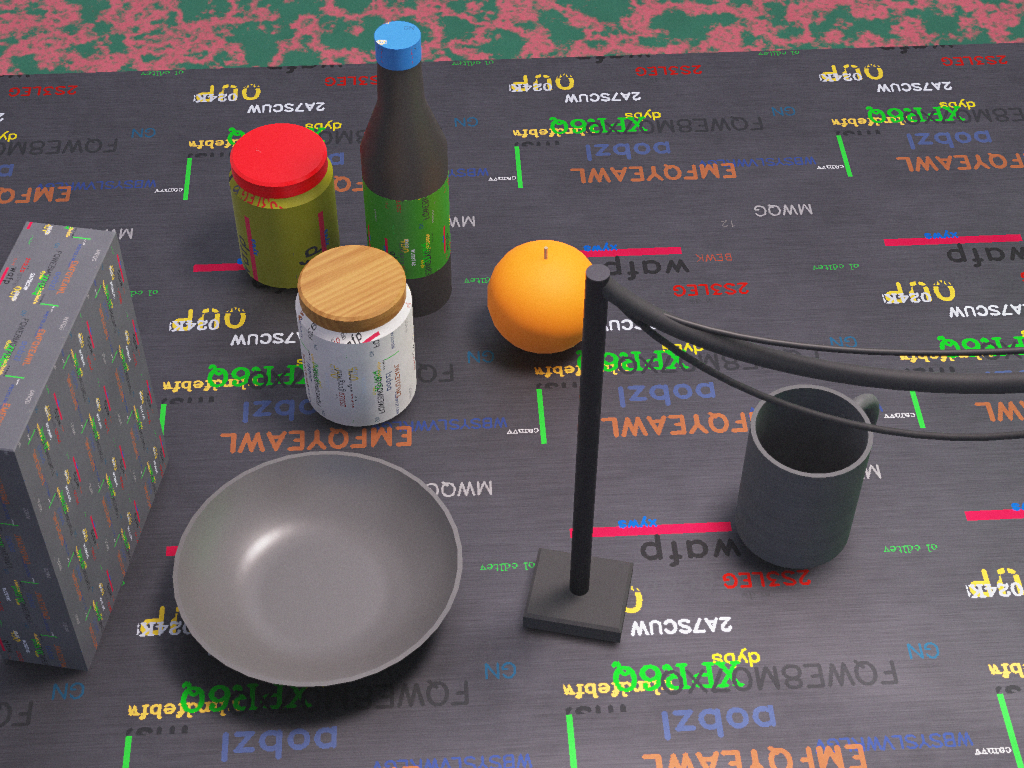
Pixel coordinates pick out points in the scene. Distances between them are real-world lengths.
How far is it from the spot at (227, 576) over to the spot at (947, 201)?
=> 64.0 centimetres.
How far is it from the jar at (356, 335) over to the mug at (797, 501)?
=> 30.2 centimetres.
How far is it from the spot at (213, 573) over to the box at (70, 442)?
=> 15.3 centimetres.
How far is it from the spot at (307, 592) over to the spot at (323, 660)?
=> 5.4 centimetres.
How far is it from the spot at (602, 586) over to the spot at (542, 425)?
=> 15.1 centimetres.
distance camera the spot at (947, 201)
=> 133.0 centimetres.
is the box at (70, 442) further away than 59 centimetres from cam
=> Yes.
What's the camera's distance to the jar at (356, 335)?
=> 110.3 centimetres.
